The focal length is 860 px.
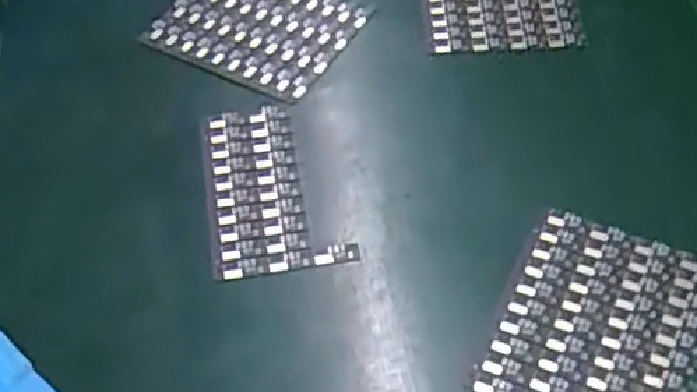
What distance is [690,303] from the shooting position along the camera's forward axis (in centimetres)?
35.0

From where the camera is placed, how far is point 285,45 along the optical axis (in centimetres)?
46.1

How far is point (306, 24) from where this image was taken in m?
0.470

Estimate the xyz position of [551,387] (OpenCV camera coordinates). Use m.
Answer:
(0.080, 0.075, 0.329)

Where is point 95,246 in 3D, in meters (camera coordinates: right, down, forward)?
(-0.117, 0.024, 0.399)

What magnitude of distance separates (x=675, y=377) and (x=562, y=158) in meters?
0.117

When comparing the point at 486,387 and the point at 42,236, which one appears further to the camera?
the point at 42,236

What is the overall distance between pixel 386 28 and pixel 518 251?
164 mm

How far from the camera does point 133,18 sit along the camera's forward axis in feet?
1.632

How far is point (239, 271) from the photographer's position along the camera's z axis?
1.225 feet

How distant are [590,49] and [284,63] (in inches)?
6.23

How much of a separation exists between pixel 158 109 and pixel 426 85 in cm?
13.7

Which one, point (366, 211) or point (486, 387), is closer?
point (486, 387)

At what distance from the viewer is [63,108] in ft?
1.480

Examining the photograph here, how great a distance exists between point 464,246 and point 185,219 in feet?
0.416

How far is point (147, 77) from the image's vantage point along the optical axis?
45.9 cm

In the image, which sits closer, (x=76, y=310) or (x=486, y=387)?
(x=486, y=387)

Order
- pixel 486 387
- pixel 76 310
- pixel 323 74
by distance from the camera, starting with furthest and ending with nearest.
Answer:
pixel 323 74, pixel 76 310, pixel 486 387

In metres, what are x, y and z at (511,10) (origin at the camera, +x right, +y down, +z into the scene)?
(0.090, -0.100, 0.479)

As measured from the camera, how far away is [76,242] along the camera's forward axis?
0.401m

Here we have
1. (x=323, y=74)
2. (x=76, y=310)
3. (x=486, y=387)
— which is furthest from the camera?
(x=323, y=74)

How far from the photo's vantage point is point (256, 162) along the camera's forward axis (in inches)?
16.25

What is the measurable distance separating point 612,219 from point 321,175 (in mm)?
134
